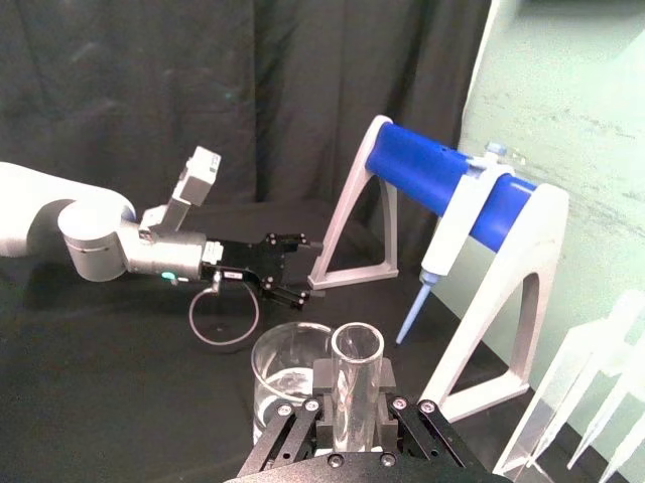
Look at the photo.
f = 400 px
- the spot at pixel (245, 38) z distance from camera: 746 millimetres
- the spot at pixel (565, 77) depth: 723 millimetres
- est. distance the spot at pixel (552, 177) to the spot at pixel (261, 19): 640 millimetres
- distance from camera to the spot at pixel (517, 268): 354 millimetres
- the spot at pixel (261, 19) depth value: 751 millimetres
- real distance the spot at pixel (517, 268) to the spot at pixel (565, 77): 564 millimetres
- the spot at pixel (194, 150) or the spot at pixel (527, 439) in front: the spot at pixel (527, 439)
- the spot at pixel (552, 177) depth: 768 millimetres
